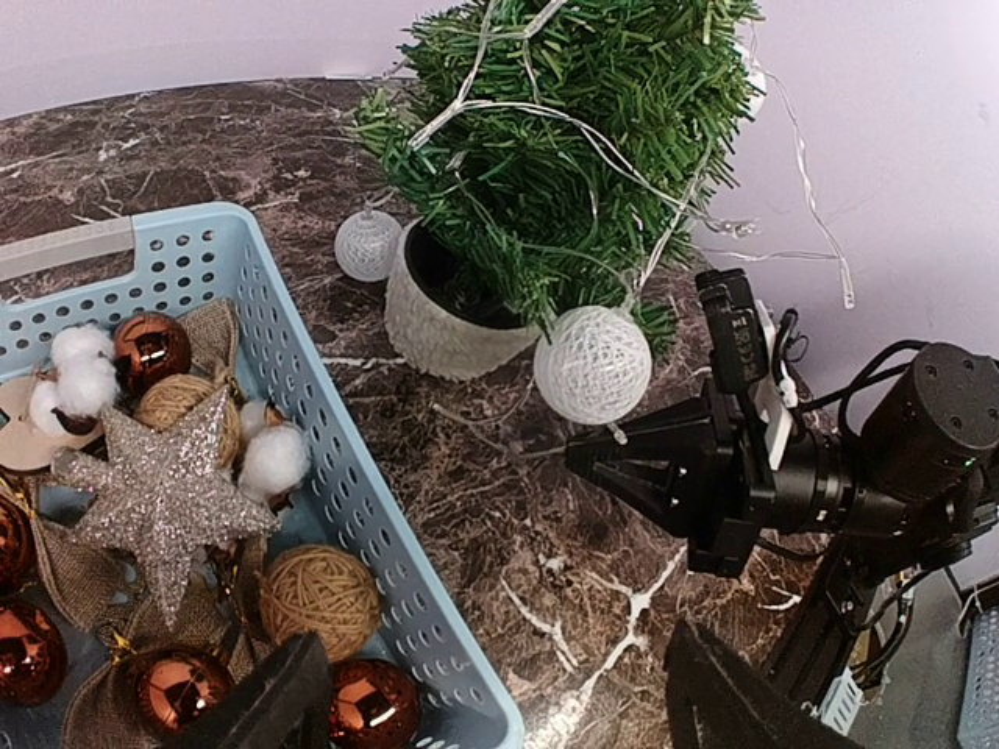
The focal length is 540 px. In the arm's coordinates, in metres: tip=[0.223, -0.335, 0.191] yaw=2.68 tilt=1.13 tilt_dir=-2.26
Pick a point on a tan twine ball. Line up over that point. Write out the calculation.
Tan twine ball: at (317, 589)
Where the gripper would land: (356, 692)
Gap right in the picture ≈ -0.023 m
Gap up in the picture ≈ 0.040 m
Picture right, in the arm's axes = (cos(yaw), sin(yaw)) = (cos(2.68), sin(2.68)) = (-0.895, 0.445)
Picture up, in the arm's axes = (-sin(yaw), cos(yaw)) = (-0.445, -0.895)
Move = gap right × picture right + gap up × picture up = -0.023 × (-0.895, 0.445) + 0.040 × (-0.445, -0.895) = (0.003, -0.046) m
Target = tip + move = (0.223, -0.335) + (0.003, -0.046) = (0.226, -0.381) m
Length of the move = √(0.003² + (-0.046)²) = 0.046 m
Lined up already (within 0.02 m)? 0.046 ≥ 0.02, so no
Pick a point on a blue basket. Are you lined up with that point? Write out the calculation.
Blue basket: at (199, 253)
Where the gripper would land: (356, 692)
Gap right in the picture ≈ -0.121 m
Gap up in the picture ≈ 0.199 m
Picture right, in the arm's axes = (cos(yaw), sin(yaw)) = (cos(2.68), sin(2.68)) = (-0.895, 0.445)
Picture up, in the arm's axes = (-sin(yaw), cos(yaw)) = (-0.445, -0.895)
Move = gap right × picture right + gap up × picture up = -0.121 × (-0.895, 0.445) + 0.199 × (-0.445, -0.895) = (0.020, -0.232) m
Target = tip + move = (0.223, -0.335) + (0.020, -0.232) = (0.243, -0.567) m
Length of the move = √(0.020² + (-0.232)²) = 0.233 m
Lined up (within 0.02 m)? 0.233 ≥ 0.02, so no
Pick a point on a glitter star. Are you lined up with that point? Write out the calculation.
Glitter star: at (164, 503)
Where the gripper would land: (356, 692)
Gap right in the picture ≈ -0.092 m
Gap up in the picture ≈ 0.061 m
Picture right, in the arm's axes = (cos(yaw), sin(yaw)) = (cos(2.68), sin(2.68)) = (-0.895, 0.445)
Picture up, in the arm's axes = (-sin(yaw), cos(yaw)) = (-0.445, -0.895)
Move = gap right × picture right + gap up × picture up = -0.092 × (-0.895, 0.445) + 0.061 × (-0.445, -0.895) = (0.055, -0.096) m
Target = tip + move = (0.223, -0.335) + (0.055, -0.096) = (0.278, -0.431) m
Length of the move = √(0.055² + (-0.096)²) = 0.111 m
Lined up (within 0.02 m)? 0.111 ≥ 0.02, so no
